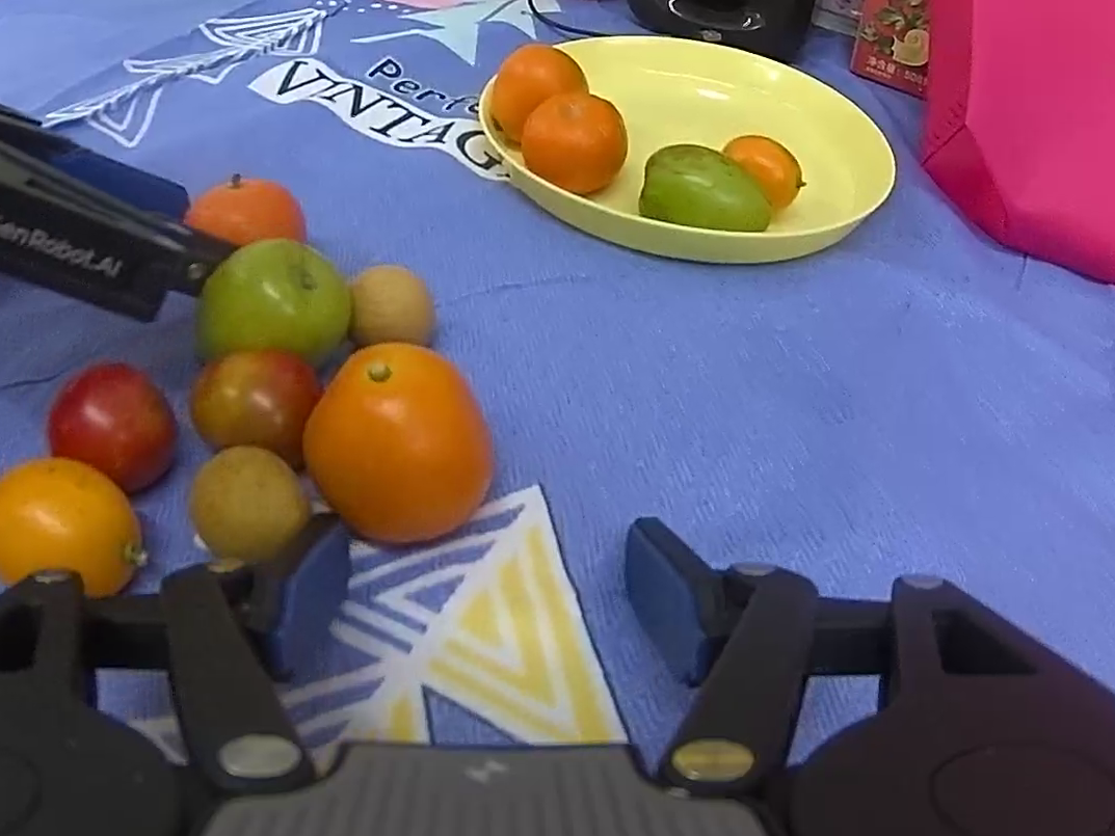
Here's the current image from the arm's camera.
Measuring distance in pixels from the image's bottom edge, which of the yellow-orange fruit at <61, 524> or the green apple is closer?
the yellow-orange fruit
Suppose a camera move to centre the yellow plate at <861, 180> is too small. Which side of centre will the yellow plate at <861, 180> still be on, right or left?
right
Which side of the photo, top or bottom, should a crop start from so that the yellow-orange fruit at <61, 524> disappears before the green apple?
bottom
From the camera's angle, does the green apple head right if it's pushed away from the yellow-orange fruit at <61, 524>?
yes
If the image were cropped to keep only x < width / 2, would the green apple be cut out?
no
